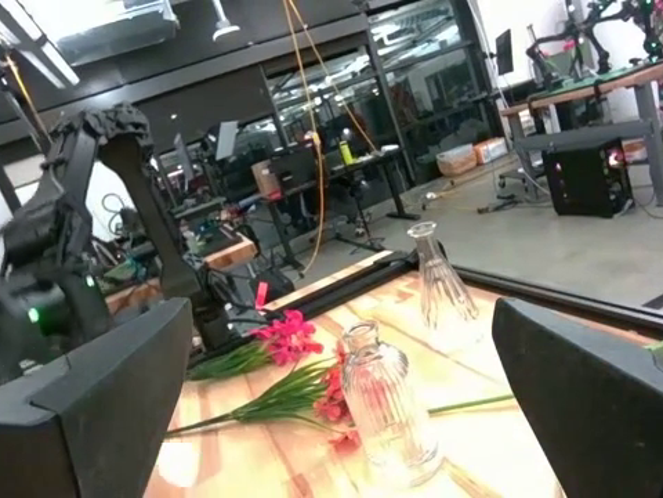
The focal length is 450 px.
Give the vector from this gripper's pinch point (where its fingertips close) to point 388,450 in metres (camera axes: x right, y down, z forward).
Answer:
(0.039, 0.140, 0.248)

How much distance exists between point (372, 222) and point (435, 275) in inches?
182.90

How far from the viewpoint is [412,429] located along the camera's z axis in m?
0.35

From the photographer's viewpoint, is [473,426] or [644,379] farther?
[473,426]

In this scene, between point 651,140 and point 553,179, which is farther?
point 553,179

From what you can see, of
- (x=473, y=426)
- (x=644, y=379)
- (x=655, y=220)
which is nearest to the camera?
(x=644, y=379)

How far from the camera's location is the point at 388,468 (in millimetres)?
359

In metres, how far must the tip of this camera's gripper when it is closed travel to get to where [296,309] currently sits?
0.70

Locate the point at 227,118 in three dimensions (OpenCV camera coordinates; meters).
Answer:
(-1.062, -1.328, 4.550)

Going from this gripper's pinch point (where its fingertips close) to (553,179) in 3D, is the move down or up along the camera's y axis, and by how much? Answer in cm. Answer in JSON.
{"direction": "up", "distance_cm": 53.1}

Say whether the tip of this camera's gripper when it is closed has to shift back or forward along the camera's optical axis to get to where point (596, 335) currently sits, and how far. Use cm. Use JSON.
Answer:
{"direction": "back", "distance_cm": 2.5}

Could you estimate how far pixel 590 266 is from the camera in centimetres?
248.1

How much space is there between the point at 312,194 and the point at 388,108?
1369 millimetres

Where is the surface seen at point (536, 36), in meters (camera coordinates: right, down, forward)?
(1.631, -1.689, 3.637)

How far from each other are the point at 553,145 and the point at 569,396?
370.5cm

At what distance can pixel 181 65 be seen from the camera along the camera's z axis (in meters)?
4.41

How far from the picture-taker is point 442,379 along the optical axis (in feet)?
1.56

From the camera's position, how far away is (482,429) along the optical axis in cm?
38.9

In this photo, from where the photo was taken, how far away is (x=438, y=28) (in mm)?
5274

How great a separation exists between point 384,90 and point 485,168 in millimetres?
1663

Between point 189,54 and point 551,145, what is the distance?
11.202 feet

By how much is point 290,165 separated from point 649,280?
3014 mm

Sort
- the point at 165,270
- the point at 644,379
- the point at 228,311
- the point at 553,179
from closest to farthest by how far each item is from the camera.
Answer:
the point at 644,379 < the point at 165,270 < the point at 228,311 < the point at 553,179

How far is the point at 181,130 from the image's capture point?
442.4cm

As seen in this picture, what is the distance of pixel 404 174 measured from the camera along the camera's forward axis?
5.43 meters

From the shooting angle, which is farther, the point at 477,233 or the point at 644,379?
the point at 477,233

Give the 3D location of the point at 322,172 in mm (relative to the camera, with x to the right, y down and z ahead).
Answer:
(-92, -754, 4451)
